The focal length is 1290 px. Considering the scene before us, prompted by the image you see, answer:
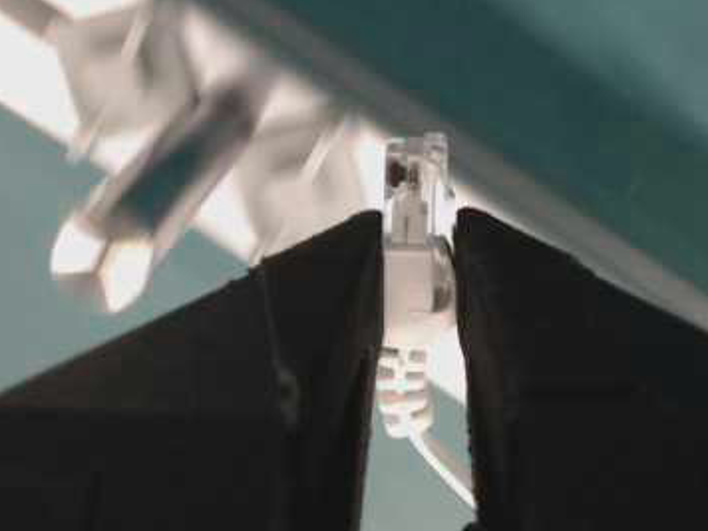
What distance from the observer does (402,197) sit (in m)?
0.160

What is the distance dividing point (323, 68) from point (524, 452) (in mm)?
142

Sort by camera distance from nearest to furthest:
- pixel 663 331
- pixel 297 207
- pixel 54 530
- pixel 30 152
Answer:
pixel 54 530 < pixel 663 331 < pixel 297 207 < pixel 30 152

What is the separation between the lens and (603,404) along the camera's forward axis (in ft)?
0.283

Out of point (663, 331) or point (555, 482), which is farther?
point (663, 331)

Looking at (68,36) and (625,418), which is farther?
(68,36)

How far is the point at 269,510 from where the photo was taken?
76mm

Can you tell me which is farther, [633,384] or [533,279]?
[533,279]

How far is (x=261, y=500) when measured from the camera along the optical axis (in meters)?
0.076

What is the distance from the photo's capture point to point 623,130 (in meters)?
0.231

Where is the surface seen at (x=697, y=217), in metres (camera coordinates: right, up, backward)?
(0.063, 0.009, -0.236)

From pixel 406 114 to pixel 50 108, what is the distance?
0.059 meters

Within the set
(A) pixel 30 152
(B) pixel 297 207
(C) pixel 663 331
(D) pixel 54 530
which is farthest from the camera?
(A) pixel 30 152

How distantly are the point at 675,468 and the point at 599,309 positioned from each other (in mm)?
29

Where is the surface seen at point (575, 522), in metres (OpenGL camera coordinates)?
(0.013, -0.015, -0.075)

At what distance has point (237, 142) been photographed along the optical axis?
0.654ft

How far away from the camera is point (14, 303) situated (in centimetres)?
25.8

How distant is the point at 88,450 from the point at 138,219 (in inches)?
3.24

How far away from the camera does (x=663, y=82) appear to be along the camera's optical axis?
228 mm

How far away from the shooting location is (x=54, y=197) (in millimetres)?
249

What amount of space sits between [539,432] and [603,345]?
0.69 inches

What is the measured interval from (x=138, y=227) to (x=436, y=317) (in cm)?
3.8

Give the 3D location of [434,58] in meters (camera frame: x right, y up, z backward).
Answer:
(0.014, 0.037, -0.230)
